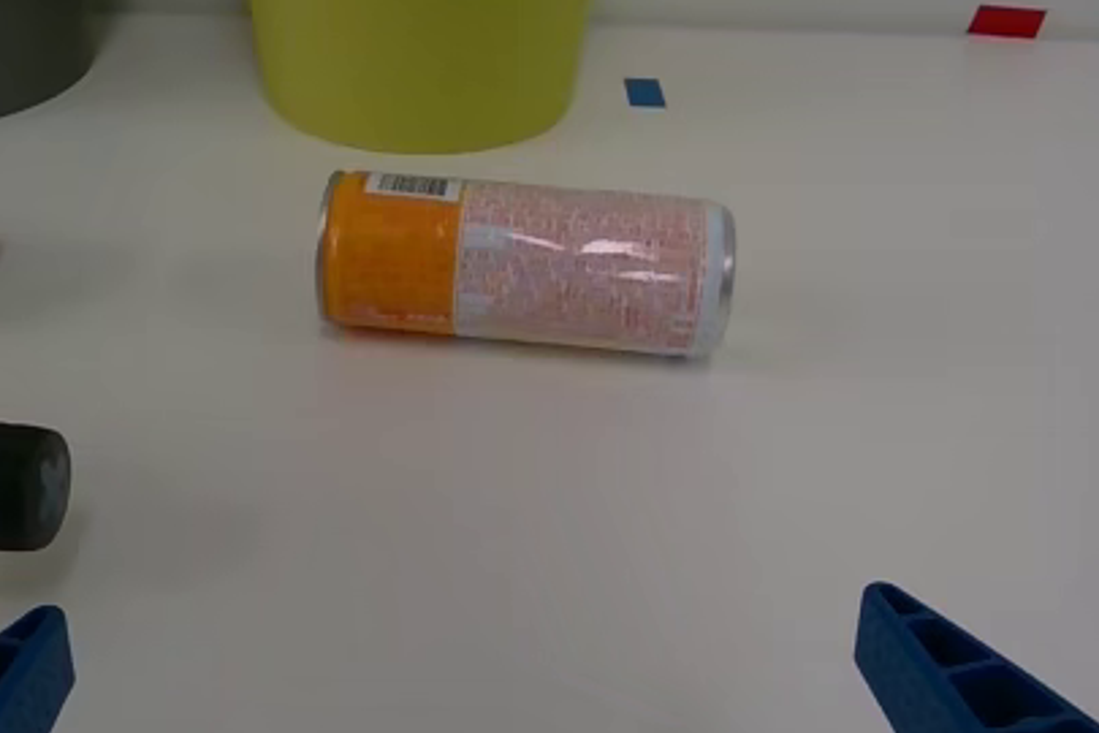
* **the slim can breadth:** 5.3 centimeters
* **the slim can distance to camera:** 33.7 centimeters
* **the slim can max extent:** 13.1 centimeters
